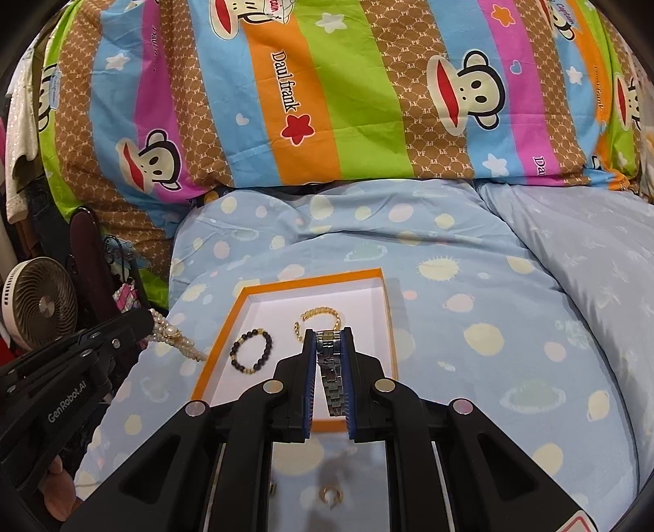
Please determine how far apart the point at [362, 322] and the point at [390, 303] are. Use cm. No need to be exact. Approximately 5 cm
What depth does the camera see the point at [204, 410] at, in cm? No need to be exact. Approximately 6 cm
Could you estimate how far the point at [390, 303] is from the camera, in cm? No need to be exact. Approximately 32 cm
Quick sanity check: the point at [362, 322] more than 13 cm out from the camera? Yes
